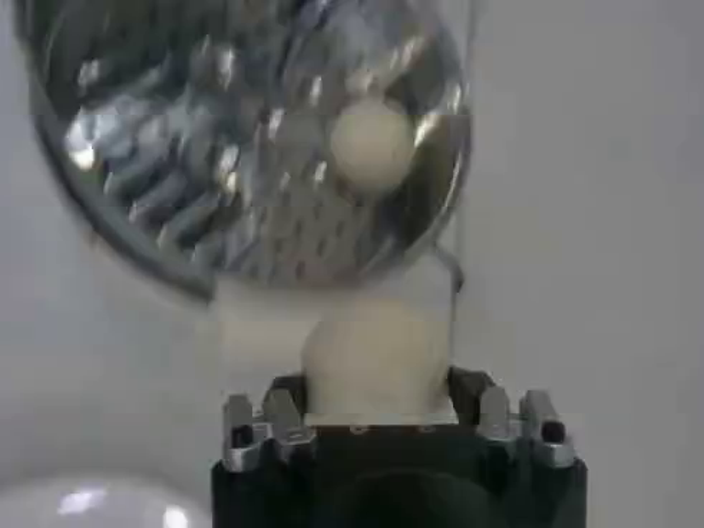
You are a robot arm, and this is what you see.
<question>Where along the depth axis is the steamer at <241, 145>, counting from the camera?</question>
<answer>about 14.2 inches</answer>
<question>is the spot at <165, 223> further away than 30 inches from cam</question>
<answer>no</answer>
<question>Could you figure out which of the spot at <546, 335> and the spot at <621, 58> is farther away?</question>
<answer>the spot at <621, 58></answer>
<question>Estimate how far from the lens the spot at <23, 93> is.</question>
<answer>about 17.3 inches</answer>
